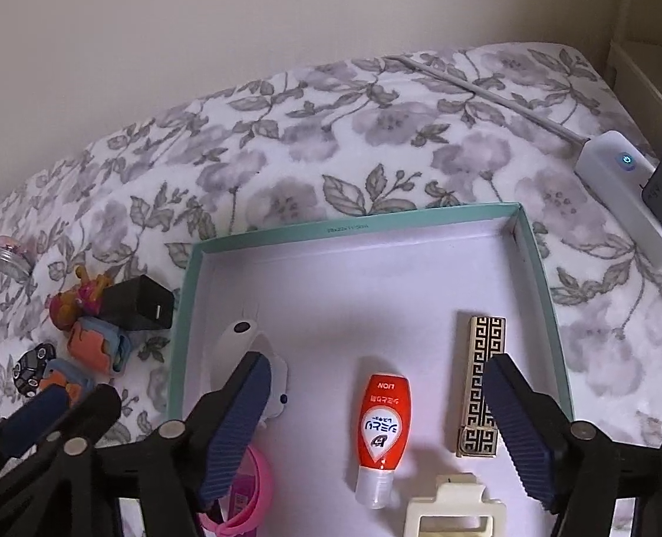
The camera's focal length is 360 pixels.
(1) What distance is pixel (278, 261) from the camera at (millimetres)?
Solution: 263 millimetres.
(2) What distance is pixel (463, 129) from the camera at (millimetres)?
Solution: 283 millimetres.
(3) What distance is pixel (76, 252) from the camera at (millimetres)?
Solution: 343 millimetres.
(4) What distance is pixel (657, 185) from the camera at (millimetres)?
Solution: 161 millimetres.
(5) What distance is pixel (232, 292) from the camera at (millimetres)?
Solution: 261 millimetres.
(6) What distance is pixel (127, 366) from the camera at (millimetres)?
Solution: 259 millimetres.
